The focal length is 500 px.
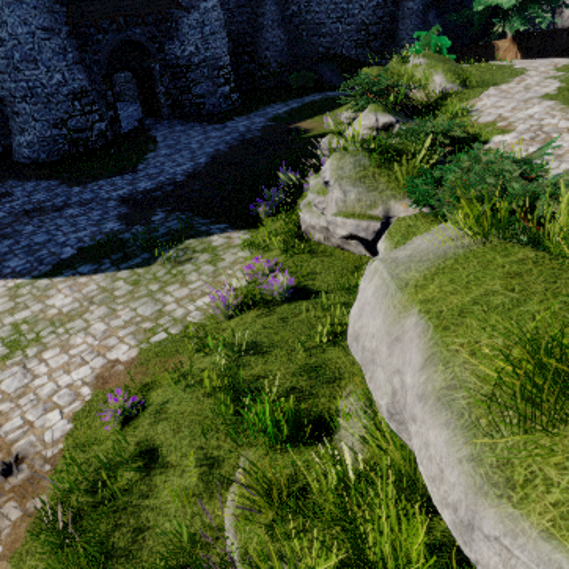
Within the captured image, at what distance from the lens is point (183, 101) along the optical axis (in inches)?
1018

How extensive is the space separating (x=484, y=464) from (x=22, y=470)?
6.47m

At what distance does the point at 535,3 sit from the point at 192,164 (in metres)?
18.6

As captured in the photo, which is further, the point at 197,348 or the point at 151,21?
the point at 151,21

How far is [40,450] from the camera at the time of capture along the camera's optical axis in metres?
7.24

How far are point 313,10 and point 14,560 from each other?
3104 centimetres

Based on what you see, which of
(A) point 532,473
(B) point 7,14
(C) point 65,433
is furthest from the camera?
(B) point 7,14

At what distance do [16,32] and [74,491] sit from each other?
1968 cm

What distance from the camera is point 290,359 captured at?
7.84m

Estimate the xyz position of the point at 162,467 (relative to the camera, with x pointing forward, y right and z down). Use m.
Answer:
(6.53, -1.60, 2.35)

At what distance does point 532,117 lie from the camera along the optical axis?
11.8 metres

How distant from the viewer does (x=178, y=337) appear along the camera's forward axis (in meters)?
9.26

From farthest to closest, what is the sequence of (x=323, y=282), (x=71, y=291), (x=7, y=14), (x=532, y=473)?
(x=7, y=14) > (x=71, y=291) > (x=323, y=282) > (x=532, y=473)

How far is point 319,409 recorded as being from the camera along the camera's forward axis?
6.96 m

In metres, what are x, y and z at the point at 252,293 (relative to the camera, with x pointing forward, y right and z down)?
(9.25, -0.63, 0.14)

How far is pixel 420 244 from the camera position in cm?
548

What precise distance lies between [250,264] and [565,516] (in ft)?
26.9

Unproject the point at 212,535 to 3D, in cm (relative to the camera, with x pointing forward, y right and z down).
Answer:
(583, -84, 283)

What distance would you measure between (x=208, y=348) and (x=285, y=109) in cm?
1951

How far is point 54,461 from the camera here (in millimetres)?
7052

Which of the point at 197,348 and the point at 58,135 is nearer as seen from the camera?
the point at 197,348

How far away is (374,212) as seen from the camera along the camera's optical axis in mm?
9086

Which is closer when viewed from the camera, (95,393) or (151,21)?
(95,393)
